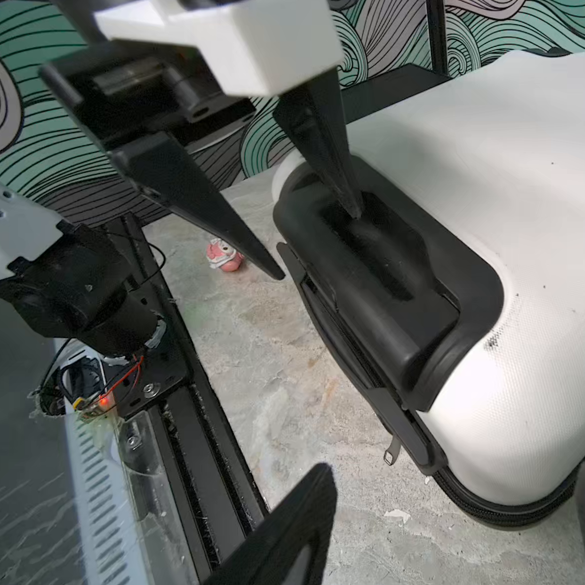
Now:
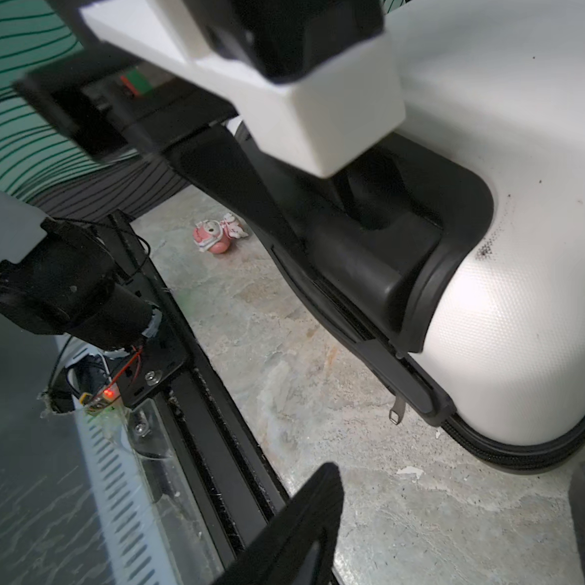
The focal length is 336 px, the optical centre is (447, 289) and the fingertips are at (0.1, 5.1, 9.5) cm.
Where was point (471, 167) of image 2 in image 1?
[488, 260]
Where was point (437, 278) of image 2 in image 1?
[450, 357]
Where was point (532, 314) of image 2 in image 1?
[524, 405]
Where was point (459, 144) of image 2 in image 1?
[480, 237]
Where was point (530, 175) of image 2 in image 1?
[537, 279]
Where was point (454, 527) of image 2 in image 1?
[435, 577]
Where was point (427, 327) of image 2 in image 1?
[436, 395]
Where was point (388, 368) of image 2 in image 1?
[393, 417]
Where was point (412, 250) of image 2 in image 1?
[431, 327]
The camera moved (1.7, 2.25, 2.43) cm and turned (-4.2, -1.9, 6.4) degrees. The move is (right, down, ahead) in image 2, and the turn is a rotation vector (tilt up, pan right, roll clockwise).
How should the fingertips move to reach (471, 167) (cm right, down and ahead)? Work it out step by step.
Same point in image 1: (488, 260)
Lens distortion: small, but non-square pixels can throw off triangulation
Depth: about 15.3 cm
Right of the camera: about 1.0 cm
Down from the camera: about -5.2 cm
From the fingertips = (right, down, depth) - fingertips = (1.0, -5.2, 15.3) - (0.1, 5.1, 9.5) = (0.9, -10.3, 5.8) cm
Between the fingers? no
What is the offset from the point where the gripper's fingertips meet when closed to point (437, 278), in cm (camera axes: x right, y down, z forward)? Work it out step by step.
Same point in image 1: (450, 357)
Lens distortion: small, but non-square pixels can throw off triangulation
Depth: about 13.7 cm
Right of the camera = (x - centre x) * depth / focal length = (437 - 447) * 13.7 / 336 = -0.4 cm
Down from the camera = (y - centre y) * depth / focal length = (278 - 289) * 13.7 / 336 = -0.4 cm
From the fingertips = (right, down, depth) - fingertips = (-0.4, -0.4, 13.7) - (0.1, 5.1, 9.5) = (-0.5, -5.5, 4.2) cm
Between the fingers? no
